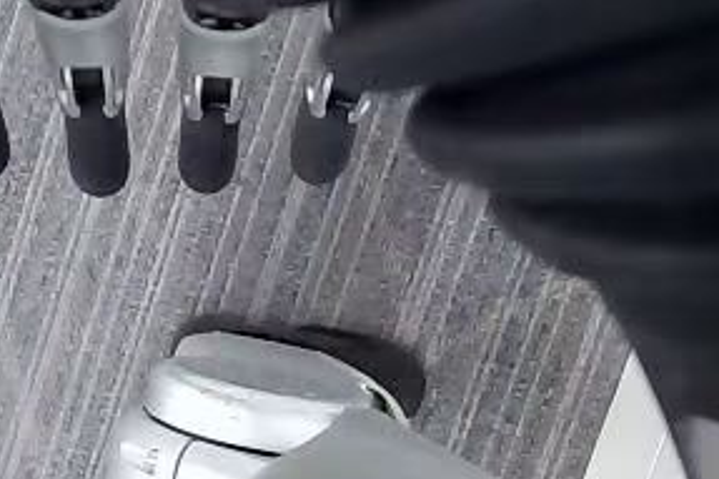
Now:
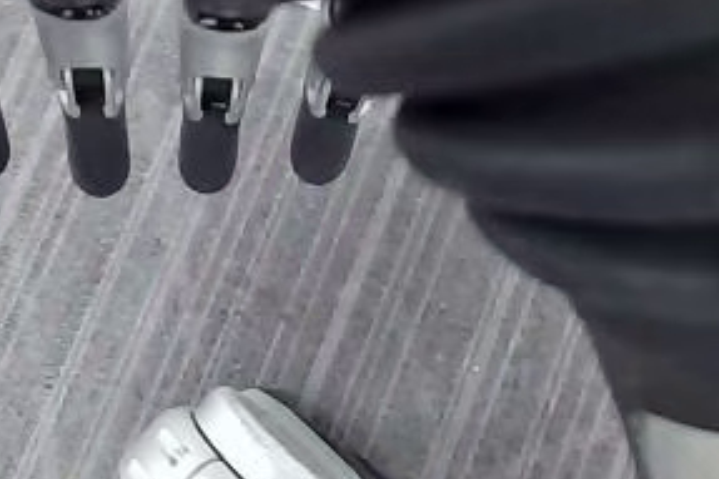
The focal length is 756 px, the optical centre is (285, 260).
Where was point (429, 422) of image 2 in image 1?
[399, 283]
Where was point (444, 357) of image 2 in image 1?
[414, 215]
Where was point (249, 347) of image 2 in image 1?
[205, 218]
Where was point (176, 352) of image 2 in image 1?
[128, 229]
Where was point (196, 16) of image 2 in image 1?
on the gripper
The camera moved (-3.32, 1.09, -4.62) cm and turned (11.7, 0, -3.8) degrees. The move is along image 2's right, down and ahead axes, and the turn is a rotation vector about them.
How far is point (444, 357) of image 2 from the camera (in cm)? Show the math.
In image 1: (414, 215)
Lens distortion: small
With the camera's turn undone = (414, 215) rotated by (-11.7, 0, 3.8) degrees = (413, 379)
Shift in x = 413 - 444 = -31 px
Pixels from centre = 413 - 285 = 128 px
Depth = (focal length * move right - pixels from centre * move ahead) / shift = (756 * (-3.32) - 128 * (-4.62)) / (-31) = (-2509.92 - (-591.36)) / (-31) = -1918.56 / (-31) = 61.9 cm
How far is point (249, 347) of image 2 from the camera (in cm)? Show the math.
In image 1: (205, 218)
Lens distortion: small
With the camera's turn undone = (205, 218) rotated by (-11.7, 0, 3.8) degrees = (202, 368)
Shift in x = 202 - 249 = -47 px
Pixels from centre = 202 - 285 = -83 px
Depth = (focal length * move right - pixels from centre * move ahead) / shift = (756 * (-3.32) - (-83) * (-4.62)) / (-47) = (-2509.92 - 383.46) / (-47) = -2893.38 / (-47) = 61.6 cm
